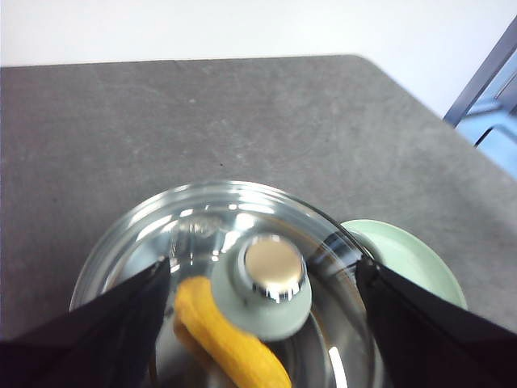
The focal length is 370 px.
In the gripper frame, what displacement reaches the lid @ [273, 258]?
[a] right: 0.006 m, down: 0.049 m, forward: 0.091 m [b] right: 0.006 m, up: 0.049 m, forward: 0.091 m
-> [a]
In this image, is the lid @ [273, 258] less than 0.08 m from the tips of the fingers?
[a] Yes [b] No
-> [b]
